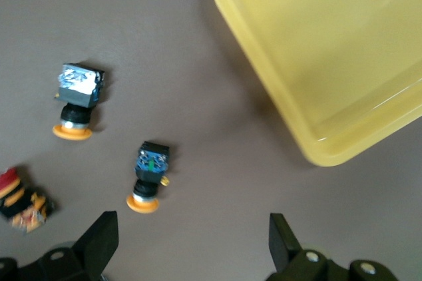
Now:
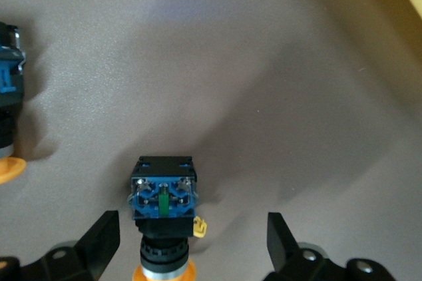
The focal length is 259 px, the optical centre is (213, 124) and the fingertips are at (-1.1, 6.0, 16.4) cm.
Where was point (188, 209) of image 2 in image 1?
[161, 170]
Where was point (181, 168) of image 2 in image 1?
[163, 151]
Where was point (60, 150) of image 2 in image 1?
[107, 129]
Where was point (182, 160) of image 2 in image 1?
[164, 147]
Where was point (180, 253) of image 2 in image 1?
[153, 191]
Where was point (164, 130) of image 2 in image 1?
[159, 131]
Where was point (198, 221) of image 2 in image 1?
[165, 178]
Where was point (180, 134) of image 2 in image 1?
[166, 135]
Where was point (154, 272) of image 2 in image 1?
[138, 196]
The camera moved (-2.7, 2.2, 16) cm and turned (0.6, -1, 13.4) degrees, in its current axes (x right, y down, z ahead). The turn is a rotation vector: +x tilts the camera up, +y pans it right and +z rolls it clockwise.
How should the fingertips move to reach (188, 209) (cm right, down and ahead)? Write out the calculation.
Match in image 1: (161, 170)
Lens distortion: small
Without the rotation = (161, 170) rotated by (-0.6, 1, -13.4) degrees = (178, 183)
Disparity in y = 183 - 209 = -26 px
Pixels from centre = 183 - 124 = 59 px
Depth = (focal length * move down - pixels from centre * move ahead) / disparity = (259 * 2.2 - 59 * 16) / (-26) = (569.8 - 944) / (-26) = -374.2 / (-26) = 14.4 cm
Right of the camera = (x - centre x) * depth / focal length = (188 - 213) * 14.4 / 259 = -1.4 cm
Down from the camera = (y - centre y) * depth / focal length = (209 - 124) * 14.4 / 259 = 4.7 cm
Offset = (right, down, depth) - fingertips = (-1.4, 4.7, 14.4) - (-1.1, 6.0, 16.4) = (-0.3, -1.3, -2.0) cm
Is that point where the fingertips would close? maybe
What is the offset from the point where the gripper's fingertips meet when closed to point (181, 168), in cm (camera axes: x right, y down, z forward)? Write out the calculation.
Match in image 1: (163, 151)
Lens distortion: small
Without the rotation = (163, 151) rotated by (-0.6, 1, -13.4) degrees = (175, 164)
Disparity in x = 175 - 181 = -6 px, too small to triangulate
Estimated depth ≈ 14.4 cm
Right of the camera = (x - centre x) * depth / focal length = (181 - 213) * 14.4 / 259 = -1.8 cm
Down from the camera = (y - centre y) * depth / focal length = (168 - 124) * 14.4 / 259 = 2.4 cm
Offset = (right, down, depth) - fingertips = (-1.8, 2.4, 14.4) - (-1.1, 6.0, 16.4) = (-0.7, -3.6, -2.0) cm
Is that point where the fingertips would close? no
